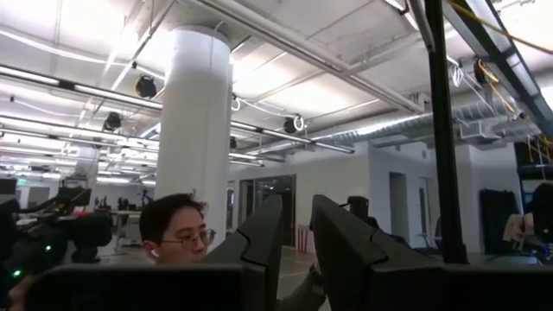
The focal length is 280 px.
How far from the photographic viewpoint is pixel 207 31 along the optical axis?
9.216ft

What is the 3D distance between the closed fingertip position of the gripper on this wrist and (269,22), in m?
2.831

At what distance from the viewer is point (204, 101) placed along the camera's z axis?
270.2cm

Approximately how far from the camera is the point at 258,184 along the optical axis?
17.816ft

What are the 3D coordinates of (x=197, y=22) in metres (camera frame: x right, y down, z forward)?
(-0.760, -1.338, 2.752)

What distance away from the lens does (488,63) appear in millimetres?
2239

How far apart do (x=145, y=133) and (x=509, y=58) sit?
15.993 feet

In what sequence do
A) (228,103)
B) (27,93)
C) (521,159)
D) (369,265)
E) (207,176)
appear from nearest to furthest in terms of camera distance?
(369,265) → (207,176) → (228,103) → (27,93) → (521,159)

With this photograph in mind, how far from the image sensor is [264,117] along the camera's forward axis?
4.875 m

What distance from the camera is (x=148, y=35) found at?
2550mm

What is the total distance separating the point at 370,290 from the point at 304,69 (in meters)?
3.725

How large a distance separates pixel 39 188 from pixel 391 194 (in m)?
6.339

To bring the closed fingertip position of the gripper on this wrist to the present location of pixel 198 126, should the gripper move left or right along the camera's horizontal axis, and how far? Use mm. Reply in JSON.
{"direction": "left", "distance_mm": 731}

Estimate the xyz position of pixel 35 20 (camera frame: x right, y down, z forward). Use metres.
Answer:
(-2.312, -1.328, 2.687)

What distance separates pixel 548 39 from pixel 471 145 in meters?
2.471

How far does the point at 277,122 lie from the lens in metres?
5.045

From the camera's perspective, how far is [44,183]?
15.866 feet

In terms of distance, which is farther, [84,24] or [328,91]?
[328,91]

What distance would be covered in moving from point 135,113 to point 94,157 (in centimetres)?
138.0

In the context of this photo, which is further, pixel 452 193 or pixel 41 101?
pixel 41 101

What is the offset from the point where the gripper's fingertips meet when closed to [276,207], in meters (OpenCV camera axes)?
(-0.010, -0.002, -0.015)

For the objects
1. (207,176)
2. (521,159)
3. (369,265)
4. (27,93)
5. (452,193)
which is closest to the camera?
(369,265)

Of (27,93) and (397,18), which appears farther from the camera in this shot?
(27,93)

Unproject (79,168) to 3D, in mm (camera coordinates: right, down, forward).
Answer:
(-3511, 213, 4984)

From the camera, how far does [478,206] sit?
486.7 centimetres

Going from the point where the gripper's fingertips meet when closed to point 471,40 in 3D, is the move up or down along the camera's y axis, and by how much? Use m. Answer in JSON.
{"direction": "up", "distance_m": 0.844}

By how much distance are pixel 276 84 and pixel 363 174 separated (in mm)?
2460
